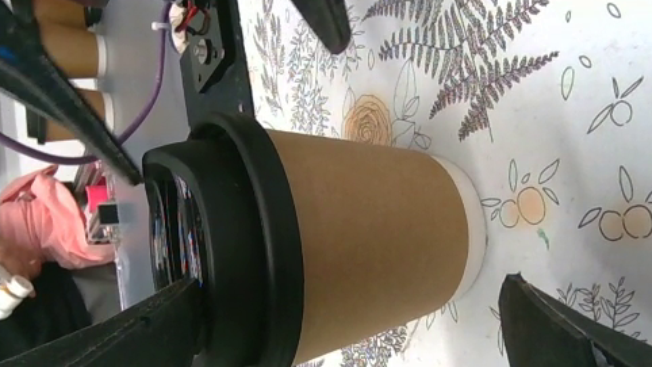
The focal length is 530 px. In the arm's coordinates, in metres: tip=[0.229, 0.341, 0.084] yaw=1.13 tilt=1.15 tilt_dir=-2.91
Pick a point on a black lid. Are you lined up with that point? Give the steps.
Black lid: pixel (242, 228)
Going straight down, the gripper lands at: (351, 292)
Offset right in the image ~ -0.006 m
Offset up in the image ~ 0.019 m
Image right, in the arm's axes = (cos(yaw), sin(yaw)) = (cos(1.13), sin(1.13)) = (0.427, 0.904)
Image up, in the arm's axes = (-sin(yaw), cos(yaw)) = (-0.904, 0.427)
Move = offset right * image right + offset up * image up = -0.006 * (0.427, 0.904) + 0.019 * (-0.904, 0.427) = (-0.020, 0.003) m
Goal = tip + move = (0.229, 0.341) + (-0.020, 0.003) = (0.209, 0.344) m
Length of the move = sqrt((-0.020)**2 + 0.003**2) = 0.02022 m
Lined up (within 0.02 m)? 0.02022 >= 0.02, so no
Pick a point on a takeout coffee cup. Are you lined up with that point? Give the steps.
Takeout coffee cup: pixel (318, 241)
Going straight down, the gripper lands at: (351, 292)
Offset right in the image ~ -0.001 m
Offset up in the image ~ 0.015 m
Image right, in the arm's axes = (cos(yaw), sin(yaw)) = (cos(1.13), sin(1.13)) = (0.427, 0.904)
Image up, in the arm's axes = (-sin(yaw), cos(yaw)) = (-0.904, 0.427)
Move = offset right * image right + offset up * image up = -0.001 * (0.427, 0.904) + 0.015 * (-0.904, 0.427) = (-0.014, 0.006) m
Goal = tip + move = (0.229, 0.341) + (-0.014, 0.006) = (0.215, 0.347) m
Length of the move = sqrt((-0.014)**2 + 0.006**2) = 0.015 m
Lined up (within 0.02 m)? 0.015 < 0.02, so yes
